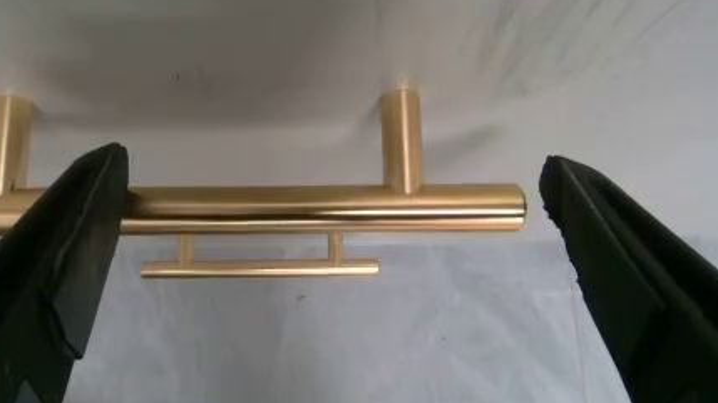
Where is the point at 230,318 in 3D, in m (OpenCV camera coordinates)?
(-0.114, 0.103, 0.474)

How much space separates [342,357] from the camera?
488mm

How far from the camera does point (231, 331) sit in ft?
1.557

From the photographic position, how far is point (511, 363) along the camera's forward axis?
50.8 cm

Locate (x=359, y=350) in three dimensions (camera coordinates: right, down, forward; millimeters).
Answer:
(-1, 131, 489)

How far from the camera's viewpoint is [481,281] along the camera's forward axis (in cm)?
50.0

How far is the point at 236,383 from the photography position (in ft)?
1.569

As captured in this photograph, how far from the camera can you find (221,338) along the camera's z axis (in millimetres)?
474

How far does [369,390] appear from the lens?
1.616ft

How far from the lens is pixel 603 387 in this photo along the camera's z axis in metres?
0.526

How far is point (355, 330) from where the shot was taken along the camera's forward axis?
0.488 m
